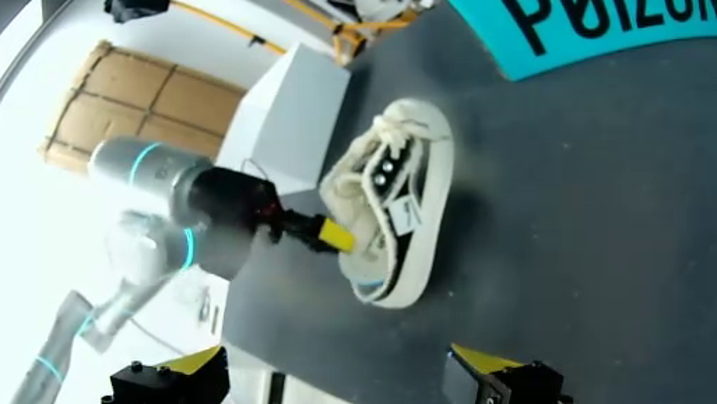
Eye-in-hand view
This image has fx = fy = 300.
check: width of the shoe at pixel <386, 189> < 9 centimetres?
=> no
